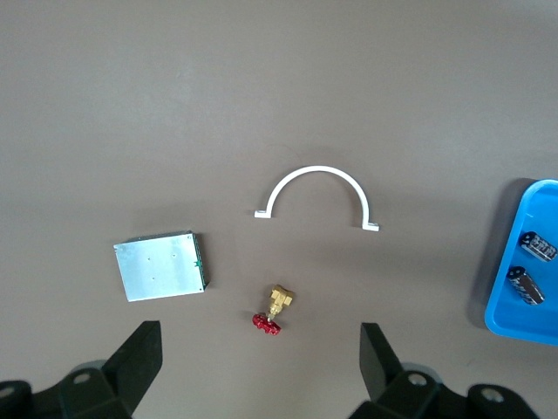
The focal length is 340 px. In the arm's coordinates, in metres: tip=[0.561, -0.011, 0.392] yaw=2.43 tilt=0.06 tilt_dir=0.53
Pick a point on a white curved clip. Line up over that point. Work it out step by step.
White curved clip: at (260, 214)
Going straight down, the gripper lands at: (280, 216)
Gap right in the picture ≈ -0.031 m
Gap up in the picture ≈ 0.008 m
Picture right, in the arm's axes = (cos(yaw), sin(yaw)) = (cos(2.43), sin(2.43)) = (-0.757, 0.653)
Picture up, in the arm's axes = (-sin(yaw), cos(yaw)) = (-0.653, -0.757)
Move = gap right · picture right + gap up · picture up = -0.031 · (-0.757, 0.653) + 0.008 · (-0.653, -0.757) = (0.018, -0.026) m
Target = tip + move = (0.561, -0.011) + (0.018, -0.026) = (0.579, -0.037) m
Distance to move = √(0.018² + (-0.026)²) = 0.032 m
Already lined up (within 0.02 m)? 0.032 ≥ 0.02, so no
